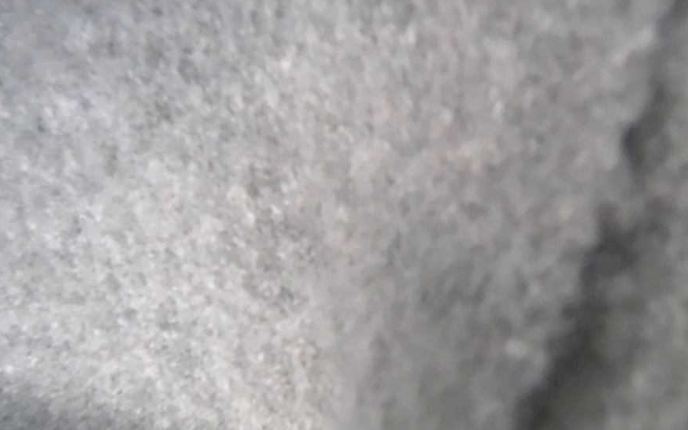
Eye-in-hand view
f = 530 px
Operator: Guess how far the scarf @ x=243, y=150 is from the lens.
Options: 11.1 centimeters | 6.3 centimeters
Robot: 11.1 centimeters
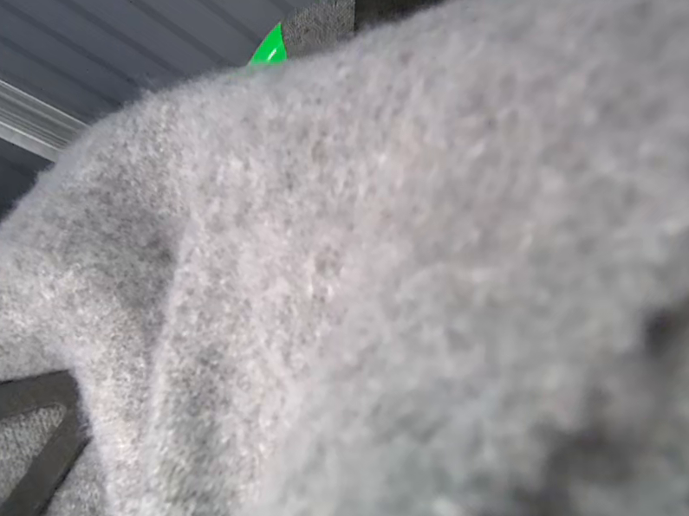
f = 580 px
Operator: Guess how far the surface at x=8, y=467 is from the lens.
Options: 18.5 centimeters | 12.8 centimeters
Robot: 18.5 centimeters
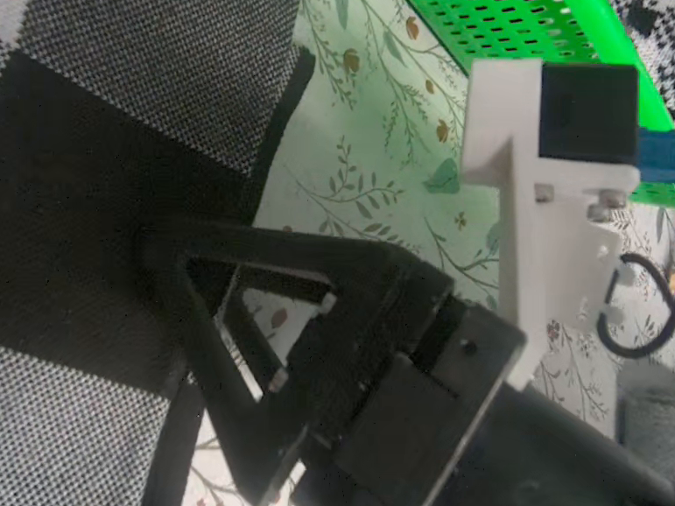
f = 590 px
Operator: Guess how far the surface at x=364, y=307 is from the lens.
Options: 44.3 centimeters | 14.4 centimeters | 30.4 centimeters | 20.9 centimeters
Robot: 14.4 centimeters
